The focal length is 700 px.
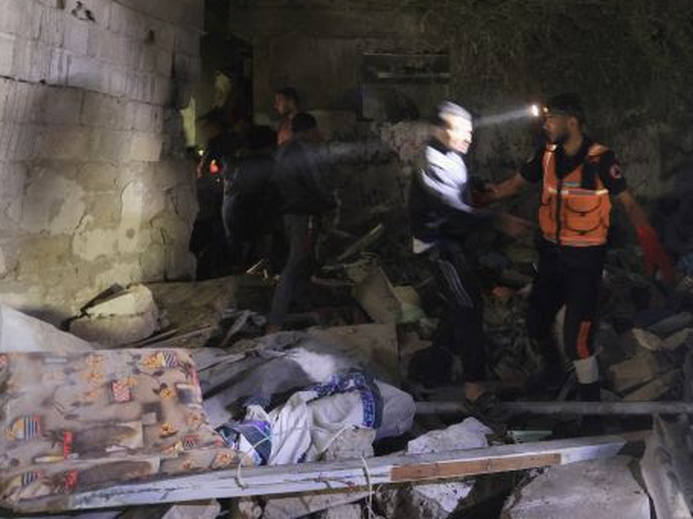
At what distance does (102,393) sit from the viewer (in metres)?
3.52

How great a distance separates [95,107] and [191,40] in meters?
1.61

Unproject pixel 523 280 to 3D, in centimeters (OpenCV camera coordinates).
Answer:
(170, 21, 663)

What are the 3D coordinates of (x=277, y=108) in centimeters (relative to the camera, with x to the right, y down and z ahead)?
(-61, -136, 640)

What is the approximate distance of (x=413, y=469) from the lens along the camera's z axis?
3.27 metres

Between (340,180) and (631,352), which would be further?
(340,180)

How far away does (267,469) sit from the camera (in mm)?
3243

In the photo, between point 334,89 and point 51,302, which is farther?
point 334,89

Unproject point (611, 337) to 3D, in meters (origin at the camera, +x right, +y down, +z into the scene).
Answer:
(1.98, 0.58, 5.10)

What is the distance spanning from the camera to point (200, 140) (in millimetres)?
9436

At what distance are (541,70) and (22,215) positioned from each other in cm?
656

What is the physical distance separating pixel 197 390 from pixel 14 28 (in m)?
2.67

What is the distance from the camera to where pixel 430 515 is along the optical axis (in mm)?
3219

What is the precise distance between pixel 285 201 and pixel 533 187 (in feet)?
12.3

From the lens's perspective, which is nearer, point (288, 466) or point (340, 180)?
point (288, 466)

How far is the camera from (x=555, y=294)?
177 inches

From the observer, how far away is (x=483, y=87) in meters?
9.04

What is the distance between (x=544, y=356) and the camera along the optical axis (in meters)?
4.70

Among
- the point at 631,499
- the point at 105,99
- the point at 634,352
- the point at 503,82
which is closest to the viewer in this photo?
the point at 631,499

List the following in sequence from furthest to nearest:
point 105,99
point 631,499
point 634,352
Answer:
point 105,99 > point 634,352 > point 631,499

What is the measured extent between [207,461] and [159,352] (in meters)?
0.83

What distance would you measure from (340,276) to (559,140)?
11.4 feet

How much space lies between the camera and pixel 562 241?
13.7 ft
